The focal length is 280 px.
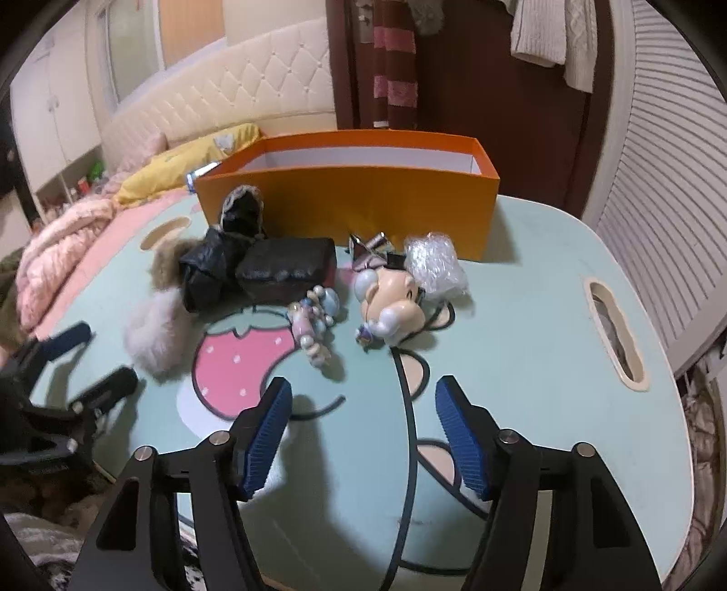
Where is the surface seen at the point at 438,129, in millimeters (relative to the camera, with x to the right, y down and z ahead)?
(215, -506, 662)

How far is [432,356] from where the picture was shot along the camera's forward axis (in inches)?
5.60

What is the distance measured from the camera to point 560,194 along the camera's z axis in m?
0.64

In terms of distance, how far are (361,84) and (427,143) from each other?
24.75 inches

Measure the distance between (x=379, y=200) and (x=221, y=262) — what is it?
10.9 centimetres

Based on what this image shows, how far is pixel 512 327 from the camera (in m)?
0.15

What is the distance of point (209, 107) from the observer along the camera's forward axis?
786 millimetres

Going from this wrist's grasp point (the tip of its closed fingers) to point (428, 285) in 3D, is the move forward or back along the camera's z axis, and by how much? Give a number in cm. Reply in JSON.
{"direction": "forward", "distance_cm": 2.7}

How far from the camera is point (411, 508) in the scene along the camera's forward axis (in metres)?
0.09

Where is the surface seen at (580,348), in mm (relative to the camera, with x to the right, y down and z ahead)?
(136, 26, 135)

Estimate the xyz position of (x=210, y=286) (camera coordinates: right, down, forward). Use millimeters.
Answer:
(-94, -13, 154)

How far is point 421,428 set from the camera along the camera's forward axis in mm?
115

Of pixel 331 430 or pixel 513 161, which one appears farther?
pixel 513 161

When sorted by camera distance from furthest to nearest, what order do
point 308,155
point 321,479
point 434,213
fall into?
1. point 308,155
2. point 434,213
3. point 321,479

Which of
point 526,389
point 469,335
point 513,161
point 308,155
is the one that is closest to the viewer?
point 526,389

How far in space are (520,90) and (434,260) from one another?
735 mm

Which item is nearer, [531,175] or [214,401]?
[214,401]

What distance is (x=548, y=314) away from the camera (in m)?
0.16

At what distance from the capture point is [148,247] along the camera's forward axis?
0.900 feet

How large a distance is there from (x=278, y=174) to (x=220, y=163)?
101 mm

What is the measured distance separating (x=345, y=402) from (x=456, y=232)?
13.2cm

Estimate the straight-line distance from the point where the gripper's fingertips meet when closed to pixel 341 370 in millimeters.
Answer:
16

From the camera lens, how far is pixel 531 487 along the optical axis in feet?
0.16

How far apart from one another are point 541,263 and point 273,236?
22.3 centimetres

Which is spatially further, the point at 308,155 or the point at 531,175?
the point at 531,175

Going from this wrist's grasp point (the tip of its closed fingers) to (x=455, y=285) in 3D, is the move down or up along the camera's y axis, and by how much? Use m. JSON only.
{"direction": "up", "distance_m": 0.048}

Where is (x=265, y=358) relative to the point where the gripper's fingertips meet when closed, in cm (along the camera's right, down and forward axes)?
(-5.4, -0.8, 1.6)
